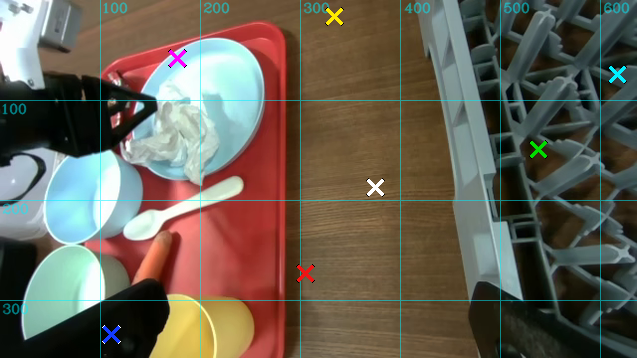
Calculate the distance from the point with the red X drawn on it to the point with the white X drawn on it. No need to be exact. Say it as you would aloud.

eleven centimetres

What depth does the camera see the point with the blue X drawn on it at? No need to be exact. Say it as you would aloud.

seven centimetres

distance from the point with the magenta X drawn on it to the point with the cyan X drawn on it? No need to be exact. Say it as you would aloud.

forty-five centimetres

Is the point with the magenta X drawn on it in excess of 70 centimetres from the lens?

no

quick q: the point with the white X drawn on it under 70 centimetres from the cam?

yes

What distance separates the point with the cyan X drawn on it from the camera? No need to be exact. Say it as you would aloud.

twenty-six centimetres

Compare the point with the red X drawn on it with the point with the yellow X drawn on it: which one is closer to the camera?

the point with the red X drawn on it

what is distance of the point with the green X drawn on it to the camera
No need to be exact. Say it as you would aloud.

twenty-seven centimetres

